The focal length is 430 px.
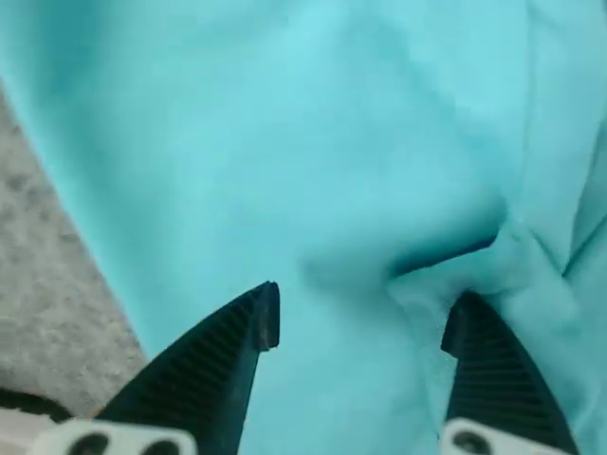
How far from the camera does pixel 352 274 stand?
0.486 ft

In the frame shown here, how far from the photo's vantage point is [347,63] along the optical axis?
0.112 meters

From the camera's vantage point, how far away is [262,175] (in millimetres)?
133

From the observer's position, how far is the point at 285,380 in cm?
18.4

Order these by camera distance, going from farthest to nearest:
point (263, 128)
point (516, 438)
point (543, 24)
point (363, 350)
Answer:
1. point (363, 350)
2. point (263, 128)
3. point (543, 24)
4. point (516, 438)

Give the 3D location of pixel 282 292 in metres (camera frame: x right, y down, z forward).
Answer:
(-0.006, 0.025, 0.157)

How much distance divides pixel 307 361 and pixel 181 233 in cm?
7.4

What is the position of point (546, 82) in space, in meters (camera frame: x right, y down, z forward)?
(0.060, -0.034, 0.105)

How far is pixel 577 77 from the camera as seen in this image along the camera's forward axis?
10.2cm

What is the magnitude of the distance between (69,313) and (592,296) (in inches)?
7.24

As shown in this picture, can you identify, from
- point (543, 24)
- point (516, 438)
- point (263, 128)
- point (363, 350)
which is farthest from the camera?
point (363, 350)

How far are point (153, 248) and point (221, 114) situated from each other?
0.193ft

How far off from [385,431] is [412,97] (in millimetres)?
151

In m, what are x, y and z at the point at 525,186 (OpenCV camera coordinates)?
(0.062, -0.010, 0.119)

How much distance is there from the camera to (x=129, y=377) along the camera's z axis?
195 millimetres

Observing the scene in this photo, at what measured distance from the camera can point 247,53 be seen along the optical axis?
114 millimetres

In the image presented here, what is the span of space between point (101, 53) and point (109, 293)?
0.091 metres

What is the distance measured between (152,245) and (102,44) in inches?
2.66

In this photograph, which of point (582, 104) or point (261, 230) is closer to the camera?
point (582, 104)

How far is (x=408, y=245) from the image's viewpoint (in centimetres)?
13.9

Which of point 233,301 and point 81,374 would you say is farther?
point 81,374

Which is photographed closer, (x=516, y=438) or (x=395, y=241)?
(x=516, y=438)

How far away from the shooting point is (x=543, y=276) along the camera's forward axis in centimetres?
11.5
